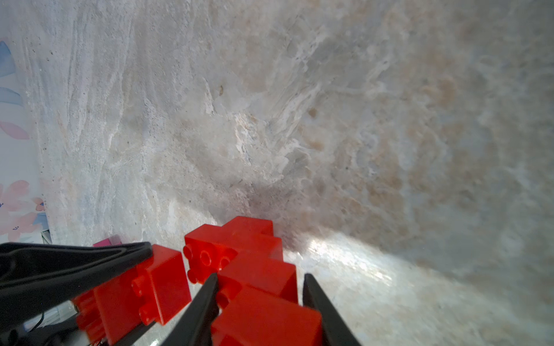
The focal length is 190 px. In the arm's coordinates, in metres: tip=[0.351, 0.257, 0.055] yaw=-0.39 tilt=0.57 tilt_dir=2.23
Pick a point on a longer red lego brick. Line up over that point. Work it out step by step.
Longer red lego brick: at (260, 319)
Going straight down, the gripper lands at: (297, 242)
Gap right in the picture ≈ 0.011 m (measured parallel to the ground, though from here the point appears left of the landing spot)
Gap up in the picture ≈ 0.008 m (measured parallel to the ground, though from here the point appears below the landing spot)
Picture right, in the arm's axes = (cos(yaw), sin(yaw)) = (cos(-0.39), sin(-0.39)) = (0.925, -0.380)
Picture up, in the arm's axes = (-sin(yaw), cos(yaw)) = (0.380, 0.925)
Move = gap right * picture right + gap up * picture up = 0.011 * (0.925, -0.380) + 0.008 * (0.380, 0.925) = (0.013, 0.003) m
Target = tip + move = (0.351, 0.257) + (0.013, 0.003) = (0.364, 0.260) m
Length of the move = sqrt(0.013^2 + 0.003^2) = 0.013 m
Lined up before moving (within 0.02 m)? 0.013 < 0.02, so yes
